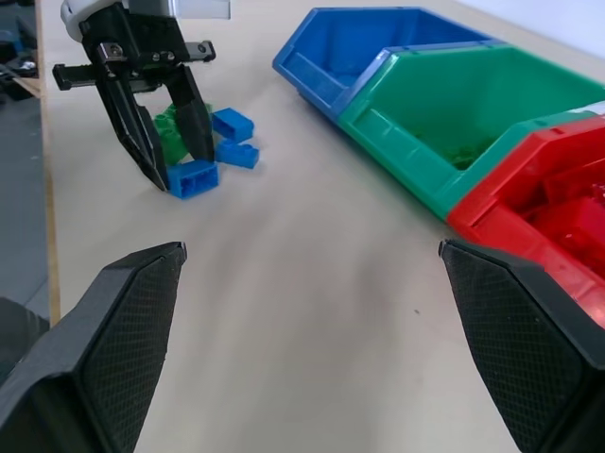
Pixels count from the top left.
Question: Checking: how far is pixel (125, 132) from my camera right now?
(A) 43 cm
(B) 22 cm
Answer: (B)

Question: Give me the depth of pixel (245, 436).
(A) 24 cm
(B) 8 cm
(C) 41 cm
(D) 14 cm
Answer: (D)

Question: In terms of distance from the camera, by what margin does pixel (407, 66) exceed pixel (541, 364)?
(A) 21 cm
(B) 10 cm
Answer: (A)

Question: How far away from the viewer does pixel (130, 135) sit?
(A) 22 cm
(B) 46 cm
(C) 11 cm
Answer: (A)

